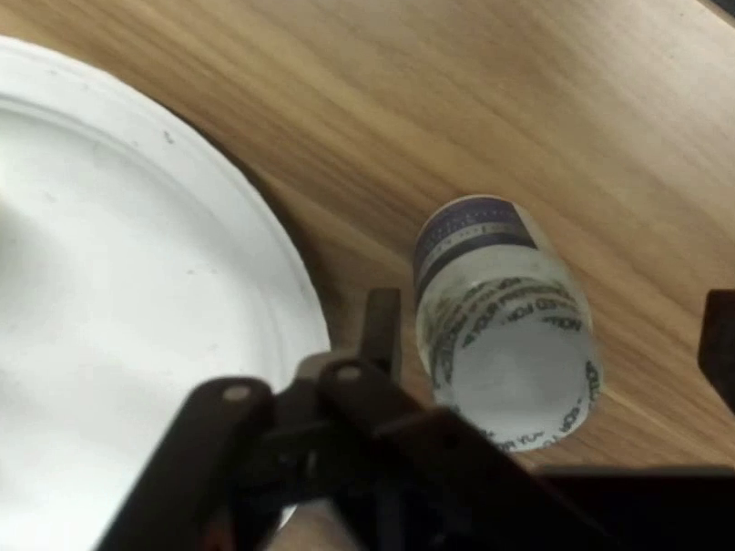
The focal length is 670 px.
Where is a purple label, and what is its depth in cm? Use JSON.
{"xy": [478, 221], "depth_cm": 19.4}
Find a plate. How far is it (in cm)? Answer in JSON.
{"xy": [130, 292], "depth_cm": 23.1}
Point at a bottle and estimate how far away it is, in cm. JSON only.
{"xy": [503, 308], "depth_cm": 15.0}
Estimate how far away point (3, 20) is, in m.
0.20
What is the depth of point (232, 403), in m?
0.11
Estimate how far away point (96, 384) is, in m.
0.24
